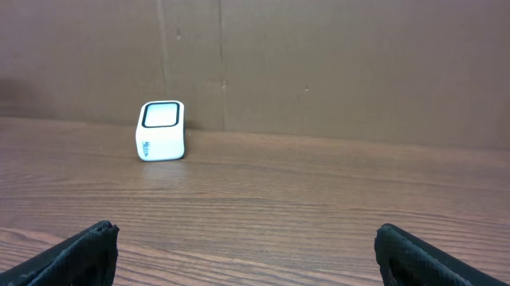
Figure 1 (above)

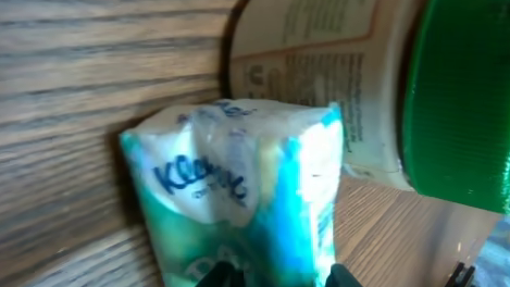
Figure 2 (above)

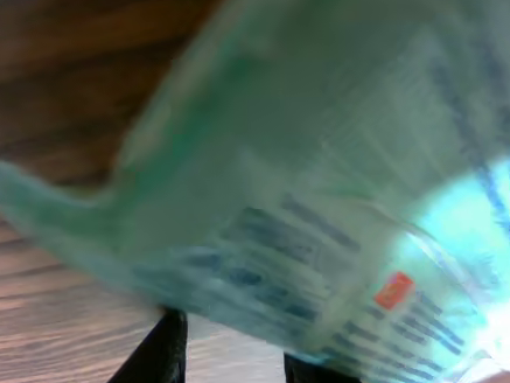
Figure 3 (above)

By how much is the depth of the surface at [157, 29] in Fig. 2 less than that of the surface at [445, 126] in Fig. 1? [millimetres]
466
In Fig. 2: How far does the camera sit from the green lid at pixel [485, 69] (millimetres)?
64
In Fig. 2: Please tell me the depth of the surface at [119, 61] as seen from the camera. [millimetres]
96
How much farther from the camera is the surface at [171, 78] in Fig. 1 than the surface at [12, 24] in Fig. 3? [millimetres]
584
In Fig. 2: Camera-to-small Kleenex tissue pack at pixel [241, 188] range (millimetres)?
81
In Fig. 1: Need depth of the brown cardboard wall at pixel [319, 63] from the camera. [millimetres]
559
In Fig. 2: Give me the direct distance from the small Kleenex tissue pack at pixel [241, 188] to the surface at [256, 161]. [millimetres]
9
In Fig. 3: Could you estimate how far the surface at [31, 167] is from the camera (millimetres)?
59
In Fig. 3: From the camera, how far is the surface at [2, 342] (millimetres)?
94
